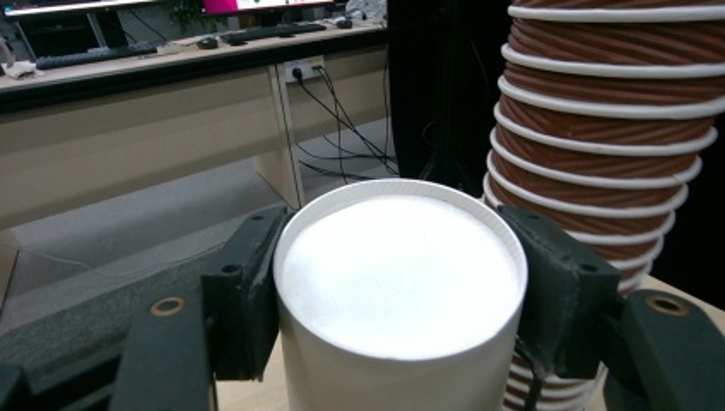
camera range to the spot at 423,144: 4.8 feet.
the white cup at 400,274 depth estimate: 0.3 feet.
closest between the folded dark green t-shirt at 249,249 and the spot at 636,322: Folded dark green t-shirt not visible.
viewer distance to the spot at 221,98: 4.5 feet.
